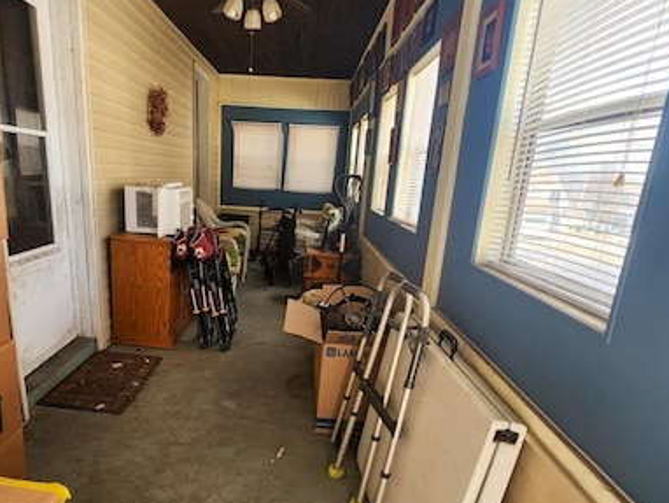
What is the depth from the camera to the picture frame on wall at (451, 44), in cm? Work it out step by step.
Edges: (454, 15), (446, 74)
Real size across the view ≈ 30.5 cm
Size in pixels = √((454 − 446)² + (74 − 15)²) = 60 px
Focal length ≈ 440 px
Distance = focal length × real size / size in pixels = 440 × 30.5 / 60 = 223.7 cm
